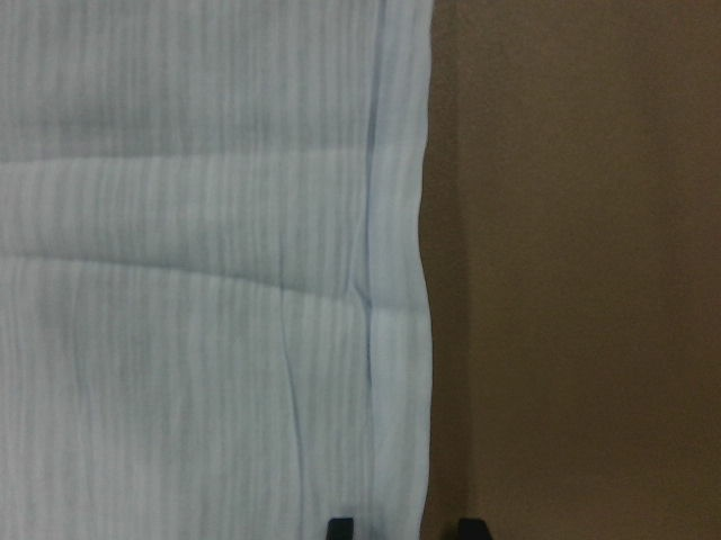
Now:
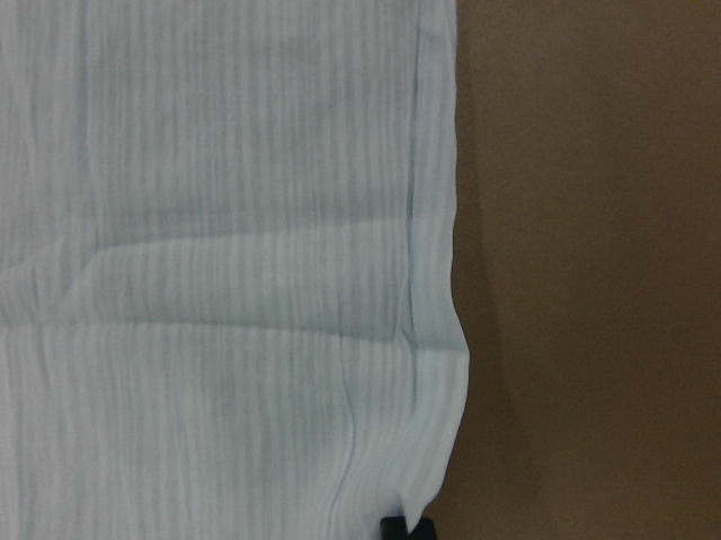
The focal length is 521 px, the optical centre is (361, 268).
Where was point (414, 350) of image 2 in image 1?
[368, 309]
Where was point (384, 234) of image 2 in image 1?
[340, 165]
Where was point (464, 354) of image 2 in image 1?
[427, 317]
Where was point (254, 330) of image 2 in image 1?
[175, 274]
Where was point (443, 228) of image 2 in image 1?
[411, 162]
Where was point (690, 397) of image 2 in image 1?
[682, 374]
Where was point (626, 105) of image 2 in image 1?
[635, 27]
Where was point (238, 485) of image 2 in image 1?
[150, 460]
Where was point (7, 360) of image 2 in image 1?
out of view
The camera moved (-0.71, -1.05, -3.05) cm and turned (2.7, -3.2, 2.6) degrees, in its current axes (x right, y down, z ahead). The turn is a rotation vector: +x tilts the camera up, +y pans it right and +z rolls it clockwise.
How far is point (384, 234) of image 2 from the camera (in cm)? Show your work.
Match in image 1: (340, 165)
Lens distortion: small
Without the rotation = (340, 165) rotated by (-2.7, 3.2, -2.6) degrees = (365, 191)
Disparity in y = 191 - 234 = -43 px
Pixels from centre = 191 - 268 = -77 px
Depth = (focal length * move down - pixels from centre * move ahead) / disparity = (521 * (-1.05) - (-77) * (-3.05)) / (-43) = (-547.05 - 234.85) / (-43) = -781.9 / (-43) = 18.2 cm
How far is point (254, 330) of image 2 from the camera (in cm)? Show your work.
Match in image 1: (175, 274)
Lens distortion: small
Without the rotation = (175, 274) rotated by (-2.7, 3.2, -2.6) degrees = (208, 306)
Disparity in x = 208 - 254 = -46 px
Pixels from centre = 208 - 361 = -153 px
Depth = (focal length * move right - pixels from centre * move ahead) / disparity = (521 * (-0.71) - (-153) * (-3.05)) / (-46) = (-369.91 - 466.65) / (-46) = -836.56 / (-46) = 18.2 cm
